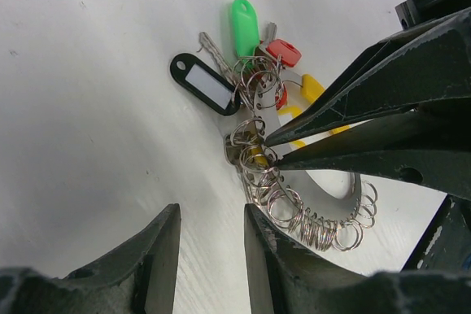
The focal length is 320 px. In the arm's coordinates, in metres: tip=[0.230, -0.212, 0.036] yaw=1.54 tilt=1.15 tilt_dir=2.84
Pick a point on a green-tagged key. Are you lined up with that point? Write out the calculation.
Green-tagged key: pixel (244, 17)
Going straight down, the gripper lands at: (184, 213)
Error right in the image ≈ 0.034 m
Error up in the image ≈ 0.125 m
Image right, in the arm's axes = (cos(yaw), sin(yaw)) = (cos(1.54), sin(1.54)) = (0.031, 1.000)
Image up, in the arm's axes = (-sin(yaw), cos(yaw)) = (-1.000, 0.031)
Move = error right × image right + error up × image up = 0.034 × (0.031, 1.000) + 0.125 × (-1.000, 0.031) = (-0.124, 0.038) m
New position = tip + move = (0.230, -0.212) + (-0.124, 0.038) = (0.106, -0.174) m
Distance to move = √((-0.124)² + 0.038²) = 0.130 m
Lined up (within 0.02 m)? 0.130 ≥ 0.02, so no
